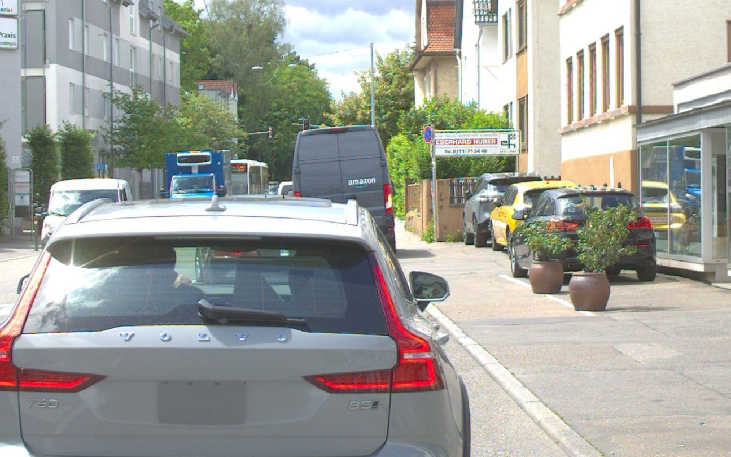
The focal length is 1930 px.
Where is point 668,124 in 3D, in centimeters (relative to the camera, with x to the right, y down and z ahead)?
(481, -164, 3080)

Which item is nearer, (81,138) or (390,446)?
(390,446)

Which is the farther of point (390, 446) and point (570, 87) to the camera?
point (570, 87)

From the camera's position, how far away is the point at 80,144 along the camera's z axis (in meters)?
72.9

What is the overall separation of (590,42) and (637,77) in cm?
651

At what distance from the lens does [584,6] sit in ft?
150

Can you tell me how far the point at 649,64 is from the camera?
122 ft

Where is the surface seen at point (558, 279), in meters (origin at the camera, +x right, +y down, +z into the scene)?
(2.65, 0.69, 26.60)

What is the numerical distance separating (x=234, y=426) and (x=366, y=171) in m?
33.2

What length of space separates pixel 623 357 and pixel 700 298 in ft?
25.7

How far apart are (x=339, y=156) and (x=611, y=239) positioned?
55.5 feet

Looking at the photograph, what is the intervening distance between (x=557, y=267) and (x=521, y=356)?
931cm

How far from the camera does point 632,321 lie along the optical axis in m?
21.6

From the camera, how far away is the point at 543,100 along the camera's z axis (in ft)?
180

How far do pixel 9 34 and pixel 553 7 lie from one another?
18.6 m

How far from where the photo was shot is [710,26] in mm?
37187

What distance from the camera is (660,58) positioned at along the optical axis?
37.1 metres

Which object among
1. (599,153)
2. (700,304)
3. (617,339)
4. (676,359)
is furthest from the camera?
(599,153)

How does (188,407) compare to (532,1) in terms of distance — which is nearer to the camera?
(188,407)

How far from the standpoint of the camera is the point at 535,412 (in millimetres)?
13448

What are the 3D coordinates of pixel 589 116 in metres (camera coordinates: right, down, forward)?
(5.31, -2.63, 45.95)

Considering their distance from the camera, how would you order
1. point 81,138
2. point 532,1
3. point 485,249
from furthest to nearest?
point 81,138 → point 532,1 → point 485,249

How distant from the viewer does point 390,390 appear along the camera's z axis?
6308 mm
